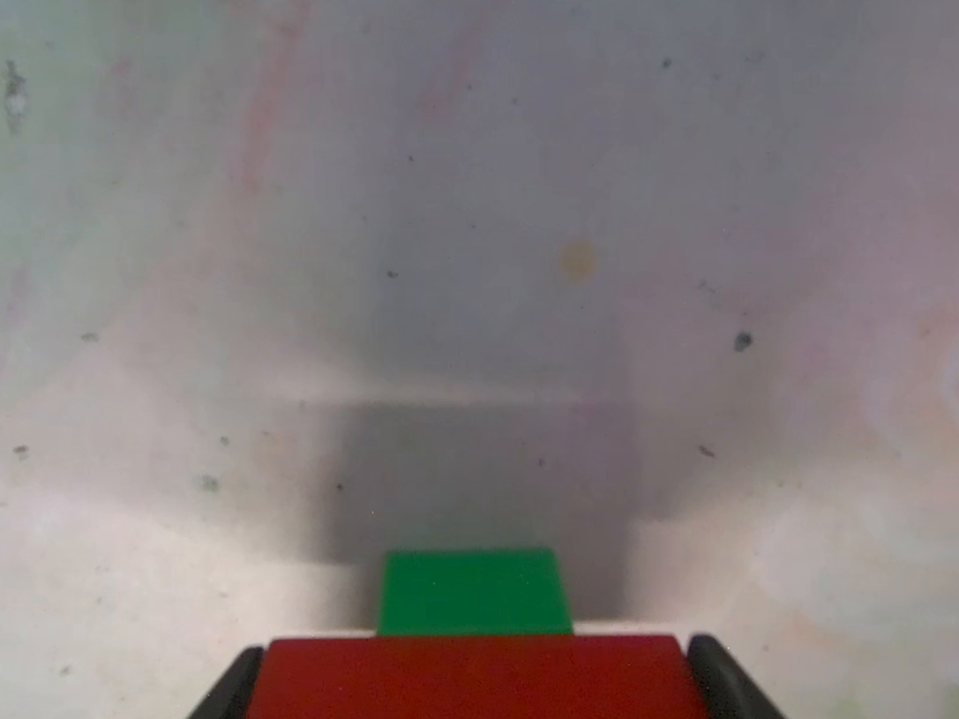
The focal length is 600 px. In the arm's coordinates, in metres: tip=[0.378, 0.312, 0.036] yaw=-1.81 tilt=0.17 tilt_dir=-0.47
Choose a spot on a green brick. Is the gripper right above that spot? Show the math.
Green brick: at (474, 594)
Spot straight below the gripper: (466, 664)
Error right in the image ≈ 0.001 m
Error up in the image ≈ 0.003 m
Image right, in the arm's axes = (cos(yaw), sin(yaw)) = (cos(-1.81), sin(-1.81)) = (-0.237, -0.972)
Image up, in the arm's axes = (-sin(yaw), cos(yaw)) = (0.972, -0.237)
Move = error right × image right + error up × image up = 0.001 × (-0.237, -0.972) + 0.003 × (0.972, -0.237) = (0.003, -0.002) m
New position = tip + move = (0.378, 0.312) + (0.003, -0.002) = (0.381, 0.310) m
Length of the move = √(0.003² + (-0.002)²) = 0.004 m
Lined up (within 0.02 m)? 0.004 < 0.02, so yes
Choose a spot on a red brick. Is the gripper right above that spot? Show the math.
Red brick: at (468, 685)
Spot straight below the gripper: (466, 664)
Error right in the image ≈ 0.000 m
Error up in the image ≈ 0.009 m (measured parallel to the ground, though from here the point appears below the landing spot)
Image right, in the arm's axes = (cos(yaw), sin(yaw)) = (cos(-1.81), sin(-1.81)) = (-0.237, -0.972)
Image up, in the arm's axes = (-sin(yaw), cos(yaw)) = (0.972, -0.237)
Move = error right × image right + error up × image up = 0.000 × (-0.237, -0.972) + 0.009 × (0.972, -0.237) = (0.009, -0.002) m
New position = tip + move = (0.378, 0.312) + (0.009, -0.002) = (0.387, 0.310) m
Length of the move = √(0.009² + (-0.002)²) = 0.009 m
Lined up (within 0.02 m)? 0.009 < 0.02, so yes
